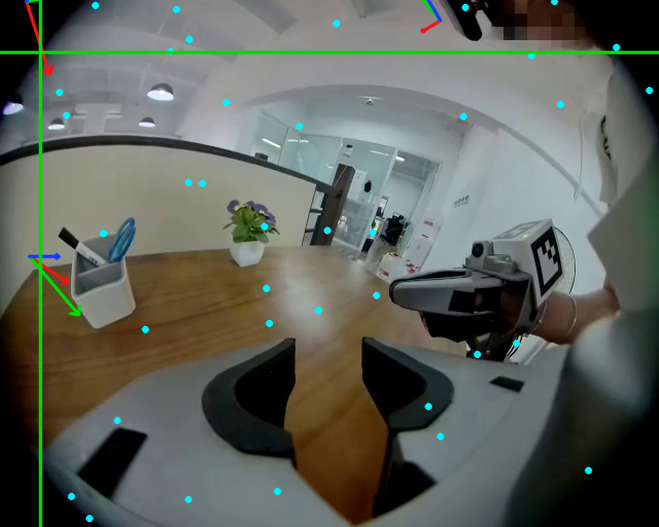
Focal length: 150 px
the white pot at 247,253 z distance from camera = 0.33 metres
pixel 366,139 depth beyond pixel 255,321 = 2.55 metres
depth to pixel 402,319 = 0.34 metres
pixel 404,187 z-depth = 3.51 metres
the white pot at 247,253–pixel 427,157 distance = 3.59 metres
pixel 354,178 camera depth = 3.21 metres
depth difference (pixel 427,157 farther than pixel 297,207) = 1.54 metres
